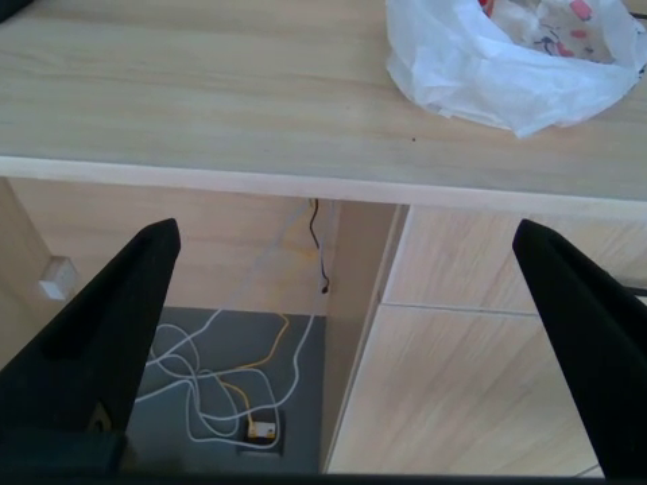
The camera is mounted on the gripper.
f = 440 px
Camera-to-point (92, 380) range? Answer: 7.8 centimeters.
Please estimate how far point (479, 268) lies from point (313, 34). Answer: 29.1 centimeters
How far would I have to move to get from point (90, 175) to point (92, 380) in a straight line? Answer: That's roughly 28.0 centimeters.
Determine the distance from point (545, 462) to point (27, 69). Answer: Estimated: 93.4 centimeters.
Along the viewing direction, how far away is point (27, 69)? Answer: Somewhere near 39.2 centimeters.
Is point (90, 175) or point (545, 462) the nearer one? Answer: Point (90, 175) is closest.
